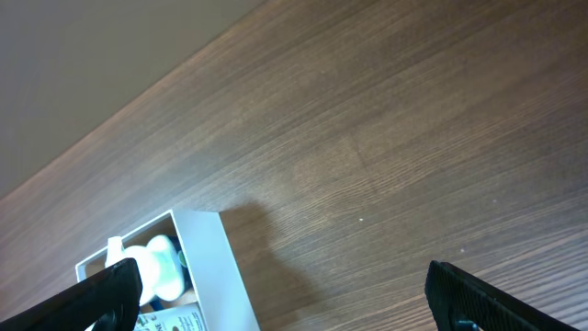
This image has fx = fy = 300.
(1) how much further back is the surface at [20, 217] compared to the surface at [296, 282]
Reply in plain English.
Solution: How much farther the surface at [20, 217] is than the surface at [296, 282] from the camera: 24.2 cm.
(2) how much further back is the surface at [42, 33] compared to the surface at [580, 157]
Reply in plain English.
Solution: How much farther the surface at [42, 33] is than the surface at [580, 157] from the camera: 9.0 cm.
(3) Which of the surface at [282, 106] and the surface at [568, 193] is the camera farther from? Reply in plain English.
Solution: Comparing the surface at [282, 106] with the surface at [568, 193], the object at greater depth is the surface at [282, 106].
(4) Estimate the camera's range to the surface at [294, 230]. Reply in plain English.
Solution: The z-distance from the camera to the surface at [294, 230] is 41.8 cm.
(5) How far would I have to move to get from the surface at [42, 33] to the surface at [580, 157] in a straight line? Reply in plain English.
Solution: The real-world distance between the surface at [42, 33] and the surface at [580, 157] is approximately 68.3 cm.
